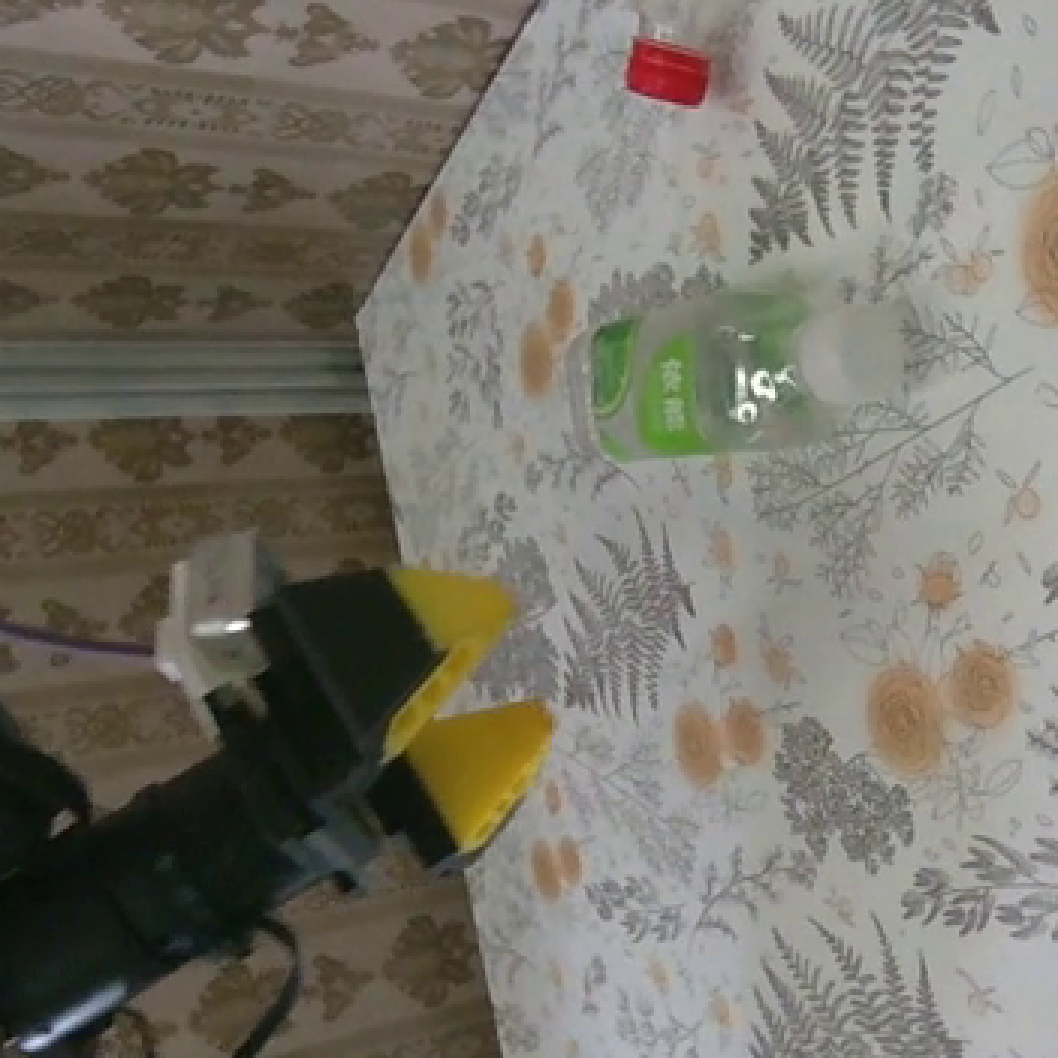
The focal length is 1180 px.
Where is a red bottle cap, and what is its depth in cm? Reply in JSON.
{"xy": [673, 76], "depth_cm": 44.4}
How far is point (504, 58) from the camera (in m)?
0.631
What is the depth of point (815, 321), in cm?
40.0
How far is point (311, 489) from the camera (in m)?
0.920
